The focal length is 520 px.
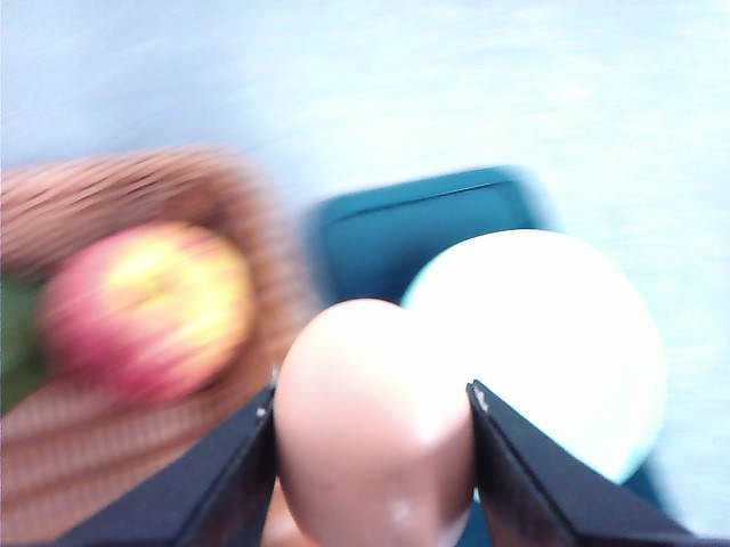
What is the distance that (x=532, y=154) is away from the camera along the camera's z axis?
0.390m

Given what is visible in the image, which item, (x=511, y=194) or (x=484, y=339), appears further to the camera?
(x=511, y=194)

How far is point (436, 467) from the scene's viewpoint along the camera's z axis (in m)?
0.099

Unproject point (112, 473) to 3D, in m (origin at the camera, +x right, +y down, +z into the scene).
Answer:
(-0.122, 0.092, 0.238)

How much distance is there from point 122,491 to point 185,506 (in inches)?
7.65

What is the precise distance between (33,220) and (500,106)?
0.314 meters

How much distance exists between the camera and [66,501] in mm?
229

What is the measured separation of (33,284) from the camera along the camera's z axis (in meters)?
0.223

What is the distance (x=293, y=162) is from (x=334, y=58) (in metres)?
0.092

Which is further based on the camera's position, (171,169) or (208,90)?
(208,90)

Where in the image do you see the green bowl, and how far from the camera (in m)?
(559, 341), 0.311 m

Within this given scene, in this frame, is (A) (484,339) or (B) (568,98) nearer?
(A) (484,339)

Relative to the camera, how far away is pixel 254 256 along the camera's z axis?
237 millimetres

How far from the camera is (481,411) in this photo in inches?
4.32

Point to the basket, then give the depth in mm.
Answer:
[135, 186], 237 mm

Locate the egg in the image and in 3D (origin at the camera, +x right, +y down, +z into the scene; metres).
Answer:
[370, 415], at (-0.002, 0.027, 0.097)

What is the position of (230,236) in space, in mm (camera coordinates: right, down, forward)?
(-70, -17, 244)

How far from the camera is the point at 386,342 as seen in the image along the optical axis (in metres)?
0.105

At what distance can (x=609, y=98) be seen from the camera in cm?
43.4

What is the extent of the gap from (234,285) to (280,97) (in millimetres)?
168
